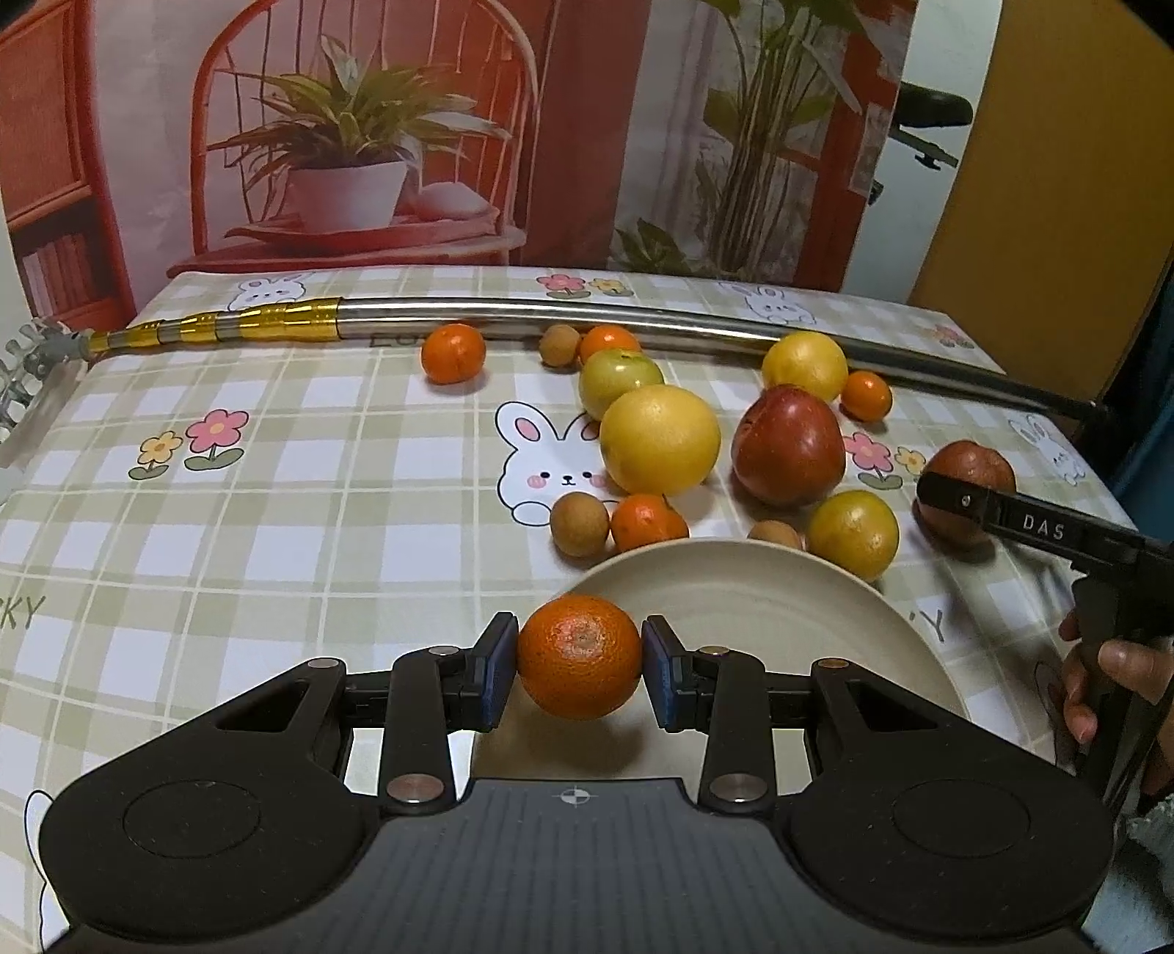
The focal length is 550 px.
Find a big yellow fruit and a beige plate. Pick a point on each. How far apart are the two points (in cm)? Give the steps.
Big yellow fruit: pixel (658, 432), depth ≈ 24.4 cm
Beige plate: pixel (776, 604), depth ≈ 22.4 cm
Offset across the image ≈ 9.1 cm
Depth offset = 24.4 - 22.4 = 2.0 cm
Distance = √(offset across the image² + depth offset²) = √(9.1² + 2.0²) = 9.3 cm
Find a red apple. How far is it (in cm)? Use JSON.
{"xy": [789, 445], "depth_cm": 24.9}
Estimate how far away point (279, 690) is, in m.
0.08
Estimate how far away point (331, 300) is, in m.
0.33
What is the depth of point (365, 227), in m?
0.57
